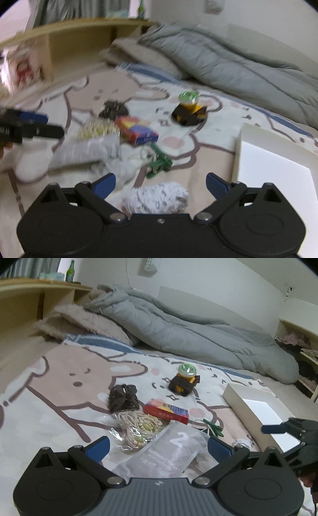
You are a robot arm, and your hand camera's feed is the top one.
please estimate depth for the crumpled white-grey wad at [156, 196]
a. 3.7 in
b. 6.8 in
b
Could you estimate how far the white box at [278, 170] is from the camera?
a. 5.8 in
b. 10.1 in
b
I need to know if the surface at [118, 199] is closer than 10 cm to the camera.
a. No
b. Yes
a
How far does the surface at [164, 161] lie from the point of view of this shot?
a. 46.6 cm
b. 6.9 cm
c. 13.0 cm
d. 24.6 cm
d
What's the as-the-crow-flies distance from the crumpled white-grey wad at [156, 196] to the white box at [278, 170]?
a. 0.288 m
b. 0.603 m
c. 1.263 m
a
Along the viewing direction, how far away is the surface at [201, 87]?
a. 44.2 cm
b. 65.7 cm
b
